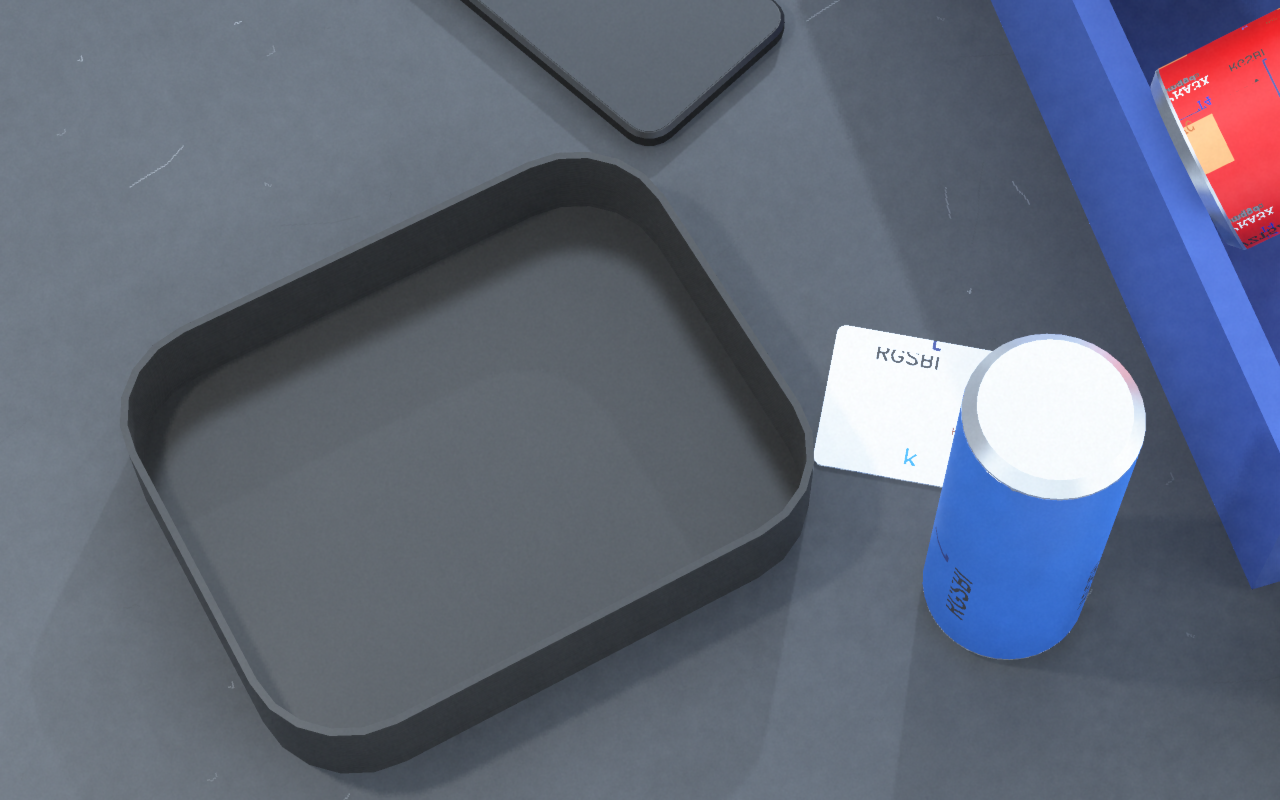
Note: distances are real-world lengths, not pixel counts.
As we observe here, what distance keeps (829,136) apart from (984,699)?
0.218 metres

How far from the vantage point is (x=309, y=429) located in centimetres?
95.1

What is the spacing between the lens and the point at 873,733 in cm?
90.6

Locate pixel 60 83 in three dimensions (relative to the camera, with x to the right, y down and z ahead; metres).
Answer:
(-0.209, -0.114, 1.016)

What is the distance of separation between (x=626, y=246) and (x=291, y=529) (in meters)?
0.154

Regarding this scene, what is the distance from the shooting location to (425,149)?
3.294 feet

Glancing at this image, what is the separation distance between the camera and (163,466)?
945mm

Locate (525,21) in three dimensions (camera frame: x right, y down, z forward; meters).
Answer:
(-0.041, -0.137, 1.018)

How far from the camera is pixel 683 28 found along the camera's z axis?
101.7 cm

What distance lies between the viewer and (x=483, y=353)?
96.4 cm

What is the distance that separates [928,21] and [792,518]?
21.9 cm

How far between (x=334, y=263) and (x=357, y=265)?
1.1 cm

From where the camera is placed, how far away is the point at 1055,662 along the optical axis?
917mm

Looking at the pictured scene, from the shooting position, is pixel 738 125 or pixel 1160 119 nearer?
pixel 1160 119

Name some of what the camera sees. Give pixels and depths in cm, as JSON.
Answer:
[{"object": "tray", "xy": [467, 458], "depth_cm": 94.6}]

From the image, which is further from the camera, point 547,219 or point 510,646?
point 547,219

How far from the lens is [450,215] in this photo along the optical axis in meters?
0.958
